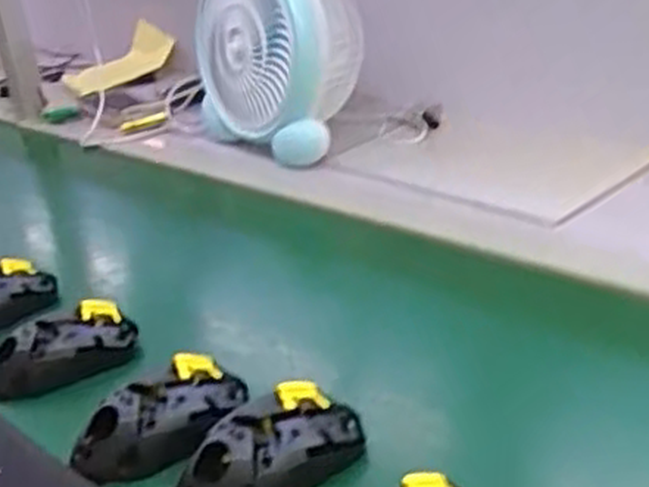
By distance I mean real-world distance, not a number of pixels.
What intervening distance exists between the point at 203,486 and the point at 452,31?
32.31 inches

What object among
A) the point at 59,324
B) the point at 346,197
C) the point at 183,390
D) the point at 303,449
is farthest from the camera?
the point at 346,197

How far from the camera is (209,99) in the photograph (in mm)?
1149

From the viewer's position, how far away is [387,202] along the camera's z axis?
2.980 feet

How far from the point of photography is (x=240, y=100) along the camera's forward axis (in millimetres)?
1035

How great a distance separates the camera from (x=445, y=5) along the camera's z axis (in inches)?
45.62

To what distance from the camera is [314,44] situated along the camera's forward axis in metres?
0.954

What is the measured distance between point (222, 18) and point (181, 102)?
175mm

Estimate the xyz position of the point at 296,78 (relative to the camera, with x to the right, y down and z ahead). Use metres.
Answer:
(-0.031, -0.180, 0.962)

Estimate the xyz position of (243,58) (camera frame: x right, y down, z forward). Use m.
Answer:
(-0.093, -0.212, 1.004)

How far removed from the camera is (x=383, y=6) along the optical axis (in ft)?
3.783

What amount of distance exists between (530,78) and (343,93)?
0.304 meters

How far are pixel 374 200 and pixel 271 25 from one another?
9.05 inches

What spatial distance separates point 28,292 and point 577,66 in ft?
2.496

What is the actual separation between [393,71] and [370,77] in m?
0.033

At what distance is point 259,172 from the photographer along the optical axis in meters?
1.027

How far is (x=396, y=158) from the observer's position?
1048mm

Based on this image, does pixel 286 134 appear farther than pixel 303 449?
Yes

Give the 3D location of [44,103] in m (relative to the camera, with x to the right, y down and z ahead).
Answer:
(-0.410, -0.205, 1.279)

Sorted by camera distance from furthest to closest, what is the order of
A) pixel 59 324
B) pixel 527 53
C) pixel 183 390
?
pixel 527 53
pixel 59 324
pixel 183 390

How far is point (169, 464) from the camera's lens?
21.83 inches

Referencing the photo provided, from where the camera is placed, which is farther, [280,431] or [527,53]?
[527,53]
